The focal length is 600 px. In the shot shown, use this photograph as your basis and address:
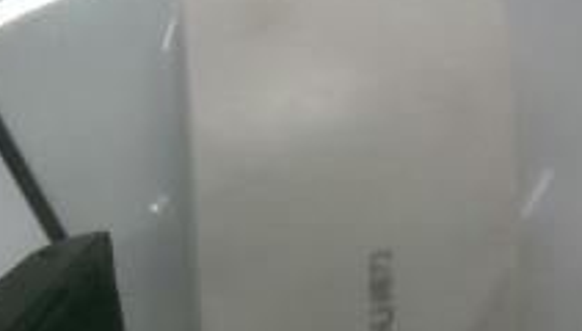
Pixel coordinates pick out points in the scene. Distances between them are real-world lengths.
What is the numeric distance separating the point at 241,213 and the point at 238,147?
1.1 cm

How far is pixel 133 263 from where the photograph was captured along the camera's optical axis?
4.67 inches

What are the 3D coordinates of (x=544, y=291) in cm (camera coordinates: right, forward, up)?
(6.5, 15.0, -3.2)

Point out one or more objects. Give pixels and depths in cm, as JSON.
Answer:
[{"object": "eraser", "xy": [357, 266], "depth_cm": 10.2}]

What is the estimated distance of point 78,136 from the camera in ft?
0.38

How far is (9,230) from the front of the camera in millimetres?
260

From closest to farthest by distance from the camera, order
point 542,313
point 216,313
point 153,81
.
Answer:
point 216,313 → point 153,81 → point 542,313

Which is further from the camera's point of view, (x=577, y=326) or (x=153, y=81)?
(x=577, y=326)

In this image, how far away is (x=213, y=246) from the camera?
0.10m

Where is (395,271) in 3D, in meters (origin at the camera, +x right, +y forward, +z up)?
(0.018, 0.104, -0.019)

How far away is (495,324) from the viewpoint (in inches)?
4.26

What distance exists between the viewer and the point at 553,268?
0.15 meters

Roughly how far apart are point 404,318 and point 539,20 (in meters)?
0.09

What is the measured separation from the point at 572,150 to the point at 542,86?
0.02 meters

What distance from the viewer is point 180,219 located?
12.0cm

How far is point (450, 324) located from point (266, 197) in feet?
0.13

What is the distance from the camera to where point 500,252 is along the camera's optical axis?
109 millimetres

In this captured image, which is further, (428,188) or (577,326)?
(577,326)
